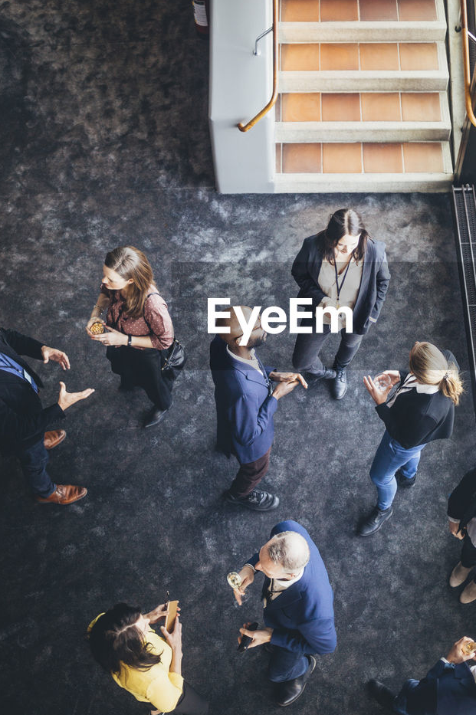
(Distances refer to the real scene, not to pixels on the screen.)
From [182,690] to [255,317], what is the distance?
187cm

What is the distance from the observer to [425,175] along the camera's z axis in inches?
235

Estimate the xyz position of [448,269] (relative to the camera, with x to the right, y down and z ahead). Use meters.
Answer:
(1.57, -0.66, 5.75)

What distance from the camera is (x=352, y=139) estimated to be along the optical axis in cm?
608

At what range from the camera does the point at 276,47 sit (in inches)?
198

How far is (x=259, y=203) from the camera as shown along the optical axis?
6.07m

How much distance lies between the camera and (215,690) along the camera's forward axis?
457 cm

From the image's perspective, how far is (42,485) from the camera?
486 centimetres

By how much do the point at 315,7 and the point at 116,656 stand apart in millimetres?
5010

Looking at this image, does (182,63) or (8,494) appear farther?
(182,63)

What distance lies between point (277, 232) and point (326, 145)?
0.85 m

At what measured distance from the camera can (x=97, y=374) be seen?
552 cm

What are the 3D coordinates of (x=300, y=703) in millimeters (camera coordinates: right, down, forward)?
(354, 1959, 4523)

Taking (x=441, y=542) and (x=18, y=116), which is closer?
(x=441, y=542)

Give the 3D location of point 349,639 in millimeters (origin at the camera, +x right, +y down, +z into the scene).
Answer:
(661, 1657, 4667)

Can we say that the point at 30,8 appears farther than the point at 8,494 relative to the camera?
Yes

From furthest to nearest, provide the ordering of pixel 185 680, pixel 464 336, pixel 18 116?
pixel 18 116 → pixel 464 336 → pixel 185 680

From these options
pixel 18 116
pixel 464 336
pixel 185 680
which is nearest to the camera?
pixel 185 680

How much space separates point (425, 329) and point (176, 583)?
95.2 inches

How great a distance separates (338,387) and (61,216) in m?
2.56

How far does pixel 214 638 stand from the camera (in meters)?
4.69

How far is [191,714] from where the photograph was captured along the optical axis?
13.5ft

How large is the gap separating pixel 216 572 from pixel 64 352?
1909 mm
